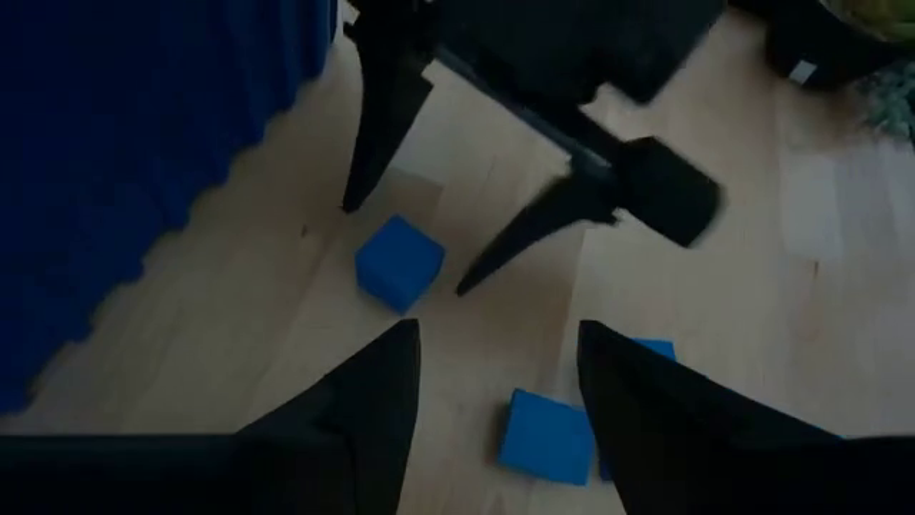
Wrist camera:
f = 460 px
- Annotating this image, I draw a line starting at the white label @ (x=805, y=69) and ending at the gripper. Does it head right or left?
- left
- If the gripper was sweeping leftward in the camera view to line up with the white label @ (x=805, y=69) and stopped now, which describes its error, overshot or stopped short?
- overshot
